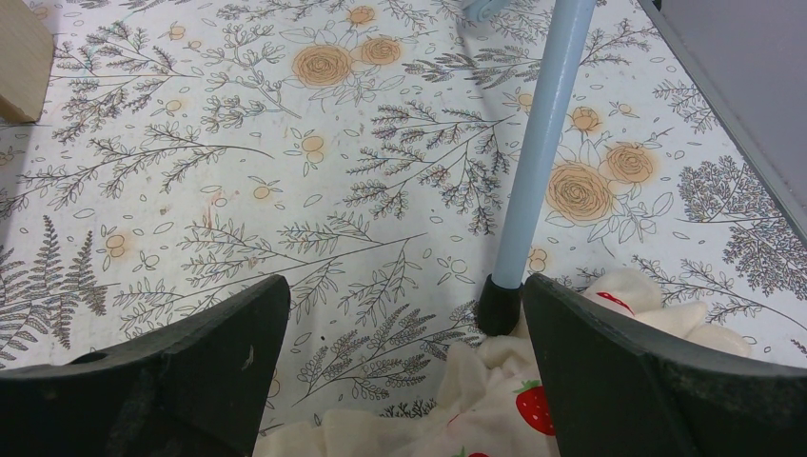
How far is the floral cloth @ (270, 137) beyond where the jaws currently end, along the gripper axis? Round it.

0.12 metres

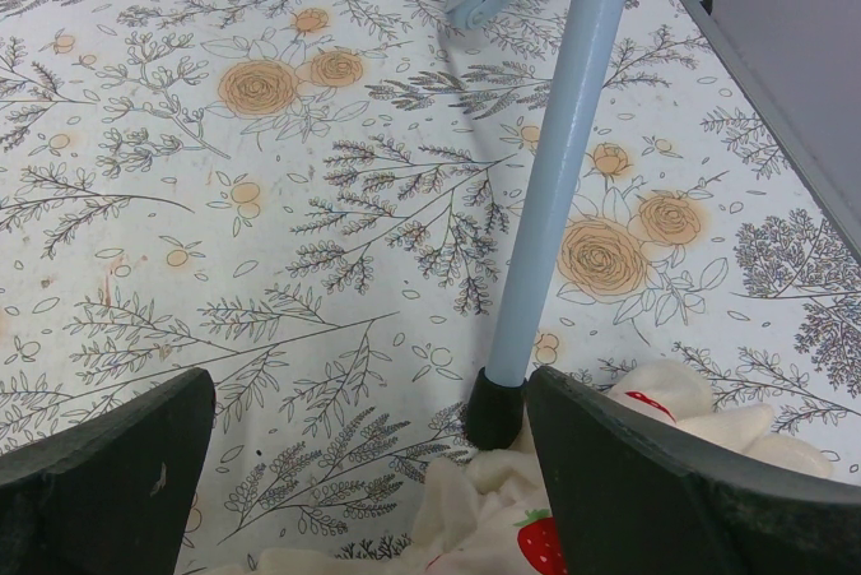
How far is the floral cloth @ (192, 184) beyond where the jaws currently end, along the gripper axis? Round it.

0.12 metres

